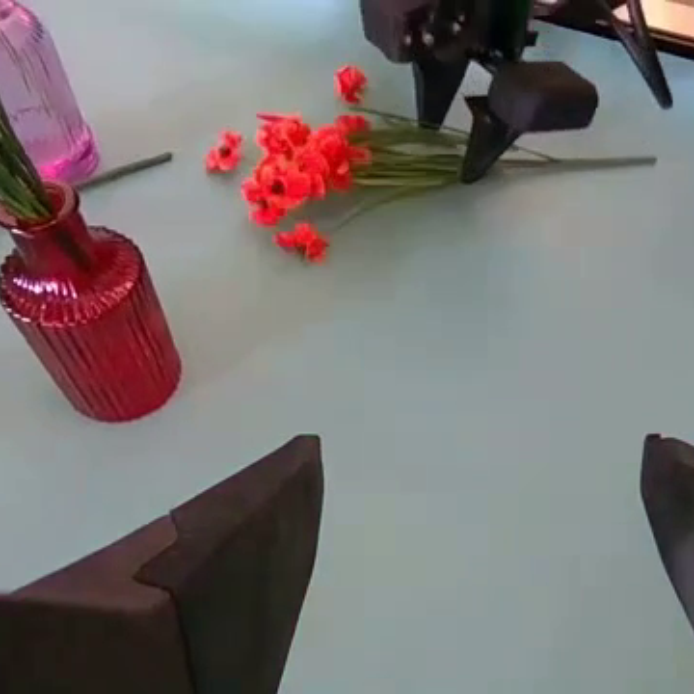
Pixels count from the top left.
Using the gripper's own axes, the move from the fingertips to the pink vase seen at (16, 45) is 9.6 inches to the left, 3.9 inches up and 11.2 inches forward.
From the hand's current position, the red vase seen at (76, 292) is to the left.
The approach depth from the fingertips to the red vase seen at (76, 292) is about 6.0 inches.
